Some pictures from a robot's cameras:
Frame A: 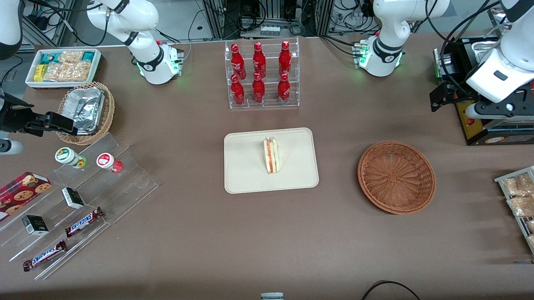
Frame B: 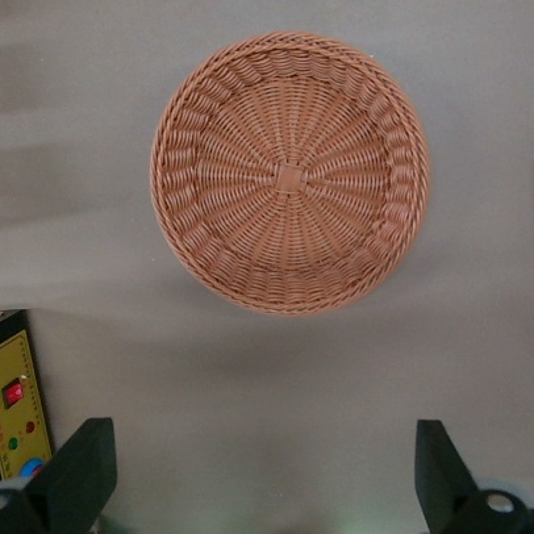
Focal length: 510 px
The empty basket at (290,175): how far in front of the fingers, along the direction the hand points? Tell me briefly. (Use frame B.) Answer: 42.8 cm.
